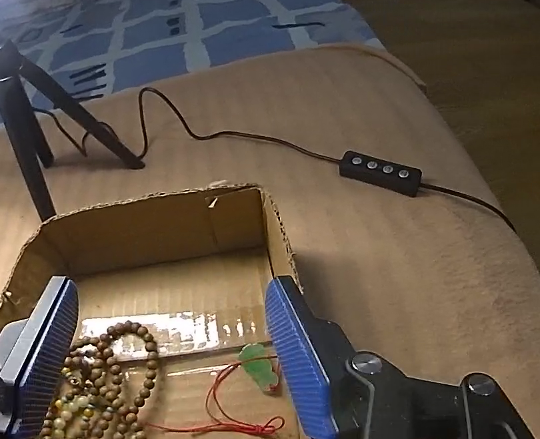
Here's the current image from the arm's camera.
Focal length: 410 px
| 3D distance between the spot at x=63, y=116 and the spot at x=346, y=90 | 348 millimeters |
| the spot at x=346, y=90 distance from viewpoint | 425 millimeters |
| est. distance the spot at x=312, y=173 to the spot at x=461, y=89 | 841 millimeters |
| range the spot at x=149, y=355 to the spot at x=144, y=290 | 54 millimeters |
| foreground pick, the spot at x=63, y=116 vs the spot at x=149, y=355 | the spot at x=149, y=355 |
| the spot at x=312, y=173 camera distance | 348 millimeters |
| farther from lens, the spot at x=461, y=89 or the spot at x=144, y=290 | the spot at x=461, y=89 |
